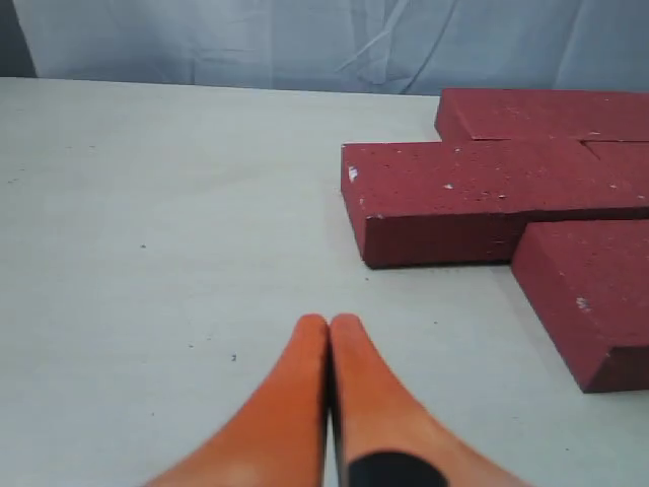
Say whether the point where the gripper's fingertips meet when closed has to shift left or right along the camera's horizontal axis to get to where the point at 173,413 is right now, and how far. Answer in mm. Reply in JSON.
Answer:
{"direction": "left", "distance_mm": 90}

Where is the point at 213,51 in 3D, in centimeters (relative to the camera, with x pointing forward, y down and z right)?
(65.2, -22.0, -14.2)

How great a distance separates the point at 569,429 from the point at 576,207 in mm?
171

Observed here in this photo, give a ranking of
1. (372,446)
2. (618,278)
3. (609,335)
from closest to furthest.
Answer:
(372,446) < (609,335) < (618,278)

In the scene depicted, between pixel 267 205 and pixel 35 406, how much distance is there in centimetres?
23.8

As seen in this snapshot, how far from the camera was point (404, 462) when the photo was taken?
63mm

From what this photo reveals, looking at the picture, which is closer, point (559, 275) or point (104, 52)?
point (559, 275)

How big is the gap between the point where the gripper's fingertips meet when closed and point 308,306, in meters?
0.253

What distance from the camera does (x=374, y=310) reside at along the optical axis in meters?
0.372

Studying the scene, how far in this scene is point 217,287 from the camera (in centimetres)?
38.0

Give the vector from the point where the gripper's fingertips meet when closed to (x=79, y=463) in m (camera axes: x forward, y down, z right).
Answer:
(0.153, 0.099, -0.133)

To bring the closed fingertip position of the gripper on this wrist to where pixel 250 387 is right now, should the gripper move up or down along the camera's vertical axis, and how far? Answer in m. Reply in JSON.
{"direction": "down", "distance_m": 0.073}

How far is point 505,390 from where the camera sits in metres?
0.327

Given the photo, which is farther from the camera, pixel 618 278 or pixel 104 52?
pixel 104 52

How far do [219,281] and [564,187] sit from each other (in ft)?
0.963

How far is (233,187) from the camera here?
48.2cm

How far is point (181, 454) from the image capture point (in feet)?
0.920

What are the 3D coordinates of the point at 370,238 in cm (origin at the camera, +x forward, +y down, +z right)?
(38.6, 1.4, 3.7)

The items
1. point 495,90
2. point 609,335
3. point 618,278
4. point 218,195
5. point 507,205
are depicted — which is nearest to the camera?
point 609,335

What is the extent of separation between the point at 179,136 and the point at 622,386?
0.461m

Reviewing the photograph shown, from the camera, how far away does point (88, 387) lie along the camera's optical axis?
1.014ft

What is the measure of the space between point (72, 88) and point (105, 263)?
33.0 cm

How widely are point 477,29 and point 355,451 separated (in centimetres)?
68.5

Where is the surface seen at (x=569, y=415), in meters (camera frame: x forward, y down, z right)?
(0.316, 0.122, 0.154)

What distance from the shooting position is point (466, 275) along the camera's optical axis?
40.8cm

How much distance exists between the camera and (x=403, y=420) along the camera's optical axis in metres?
0.074

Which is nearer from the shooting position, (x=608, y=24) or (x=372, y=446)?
(x=372, y=446)
